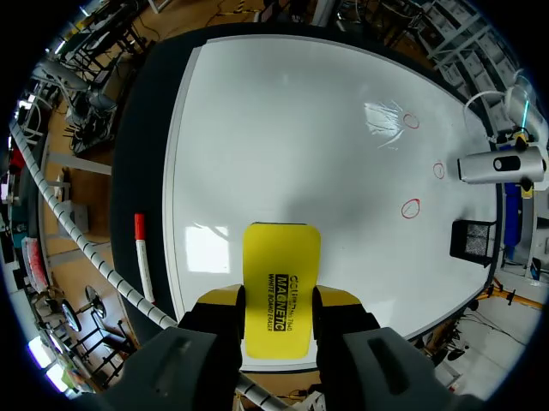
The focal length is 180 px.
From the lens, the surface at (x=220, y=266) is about 21 centimeters away.
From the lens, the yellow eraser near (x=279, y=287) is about 10 centimeters away.
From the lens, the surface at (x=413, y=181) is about 23 centimeters away.
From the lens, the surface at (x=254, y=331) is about 10 centimeters away.
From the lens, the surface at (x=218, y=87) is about 21 centimeters away.
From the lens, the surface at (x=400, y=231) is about 22 centimeters away.
